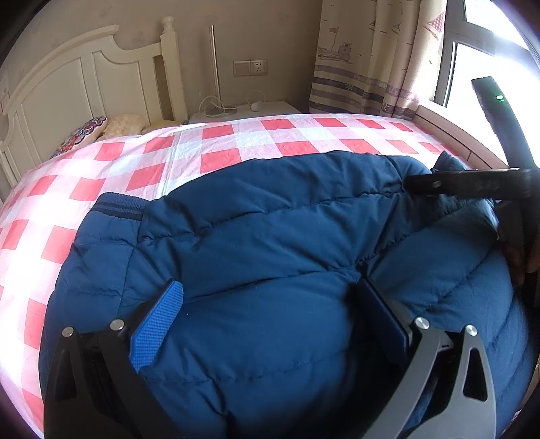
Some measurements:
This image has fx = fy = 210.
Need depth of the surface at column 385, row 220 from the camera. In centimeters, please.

About 12.7cm.

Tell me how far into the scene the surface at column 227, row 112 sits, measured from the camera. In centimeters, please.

About 86.9cm.

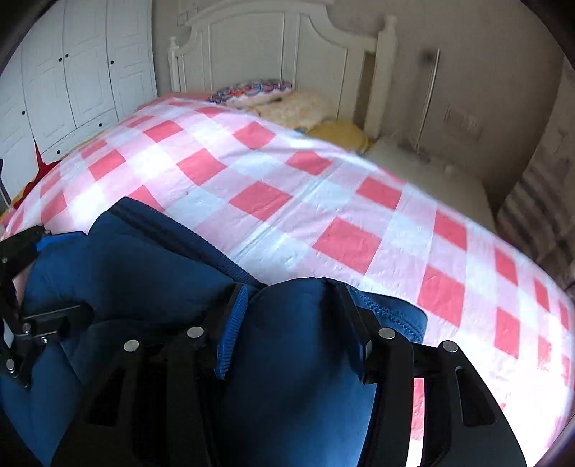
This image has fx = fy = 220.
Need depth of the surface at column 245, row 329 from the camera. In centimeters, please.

About 9.7cm.

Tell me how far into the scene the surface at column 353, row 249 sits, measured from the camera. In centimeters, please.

About 20.7cm.

